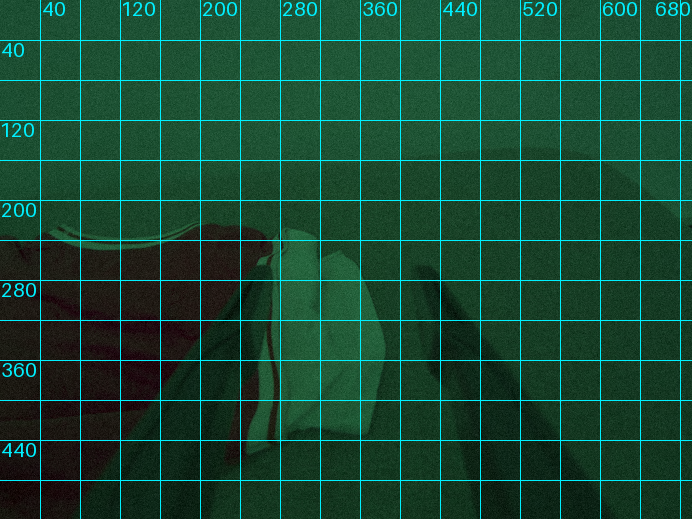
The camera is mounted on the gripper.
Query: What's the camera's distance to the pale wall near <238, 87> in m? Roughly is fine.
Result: approx. 0.50 meters
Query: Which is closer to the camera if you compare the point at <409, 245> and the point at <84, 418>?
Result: the point at <84, 418>
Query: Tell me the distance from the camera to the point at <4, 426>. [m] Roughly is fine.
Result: approx. 0.16 meters
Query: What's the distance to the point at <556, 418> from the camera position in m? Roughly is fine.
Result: approx. 0.18 meters
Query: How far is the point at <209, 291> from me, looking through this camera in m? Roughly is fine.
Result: approx. 0.24 meters
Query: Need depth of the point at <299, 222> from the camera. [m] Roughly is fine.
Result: approx. 0.31 meters
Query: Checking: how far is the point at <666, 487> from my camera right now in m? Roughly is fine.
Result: approx. 0.16 meters
